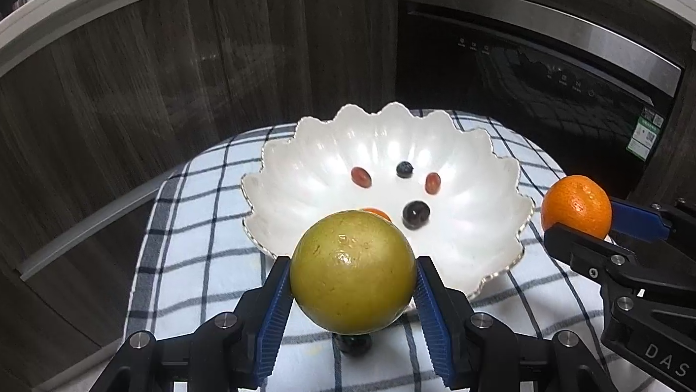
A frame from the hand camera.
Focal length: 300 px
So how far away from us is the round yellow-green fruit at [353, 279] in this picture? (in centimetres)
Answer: 9.0cm
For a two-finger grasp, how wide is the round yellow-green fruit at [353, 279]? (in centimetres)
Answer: 4.3cm
